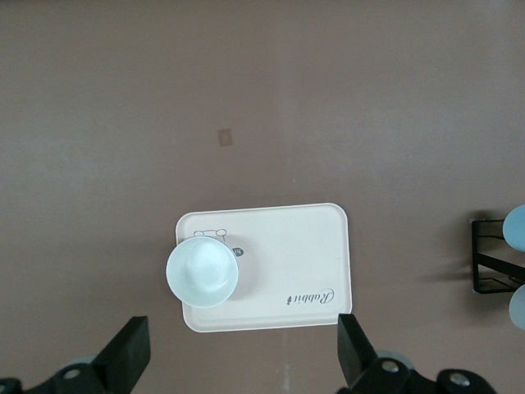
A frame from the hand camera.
Figure out whether the cream rectangular tray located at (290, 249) lies left or right of the hand. -> right
Figure out whether the light blue cup located at (201, 268) lies left or right of the hand. -> left
